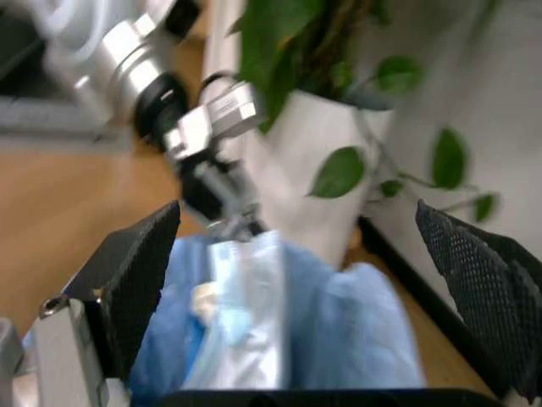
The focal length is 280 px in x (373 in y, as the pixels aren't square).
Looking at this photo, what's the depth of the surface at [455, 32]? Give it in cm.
70.6
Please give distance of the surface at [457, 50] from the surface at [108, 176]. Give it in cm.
118.1
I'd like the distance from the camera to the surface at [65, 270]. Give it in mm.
693
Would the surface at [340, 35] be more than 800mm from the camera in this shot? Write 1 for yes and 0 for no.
0
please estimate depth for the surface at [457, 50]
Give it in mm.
706
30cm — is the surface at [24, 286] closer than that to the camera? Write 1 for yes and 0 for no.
0
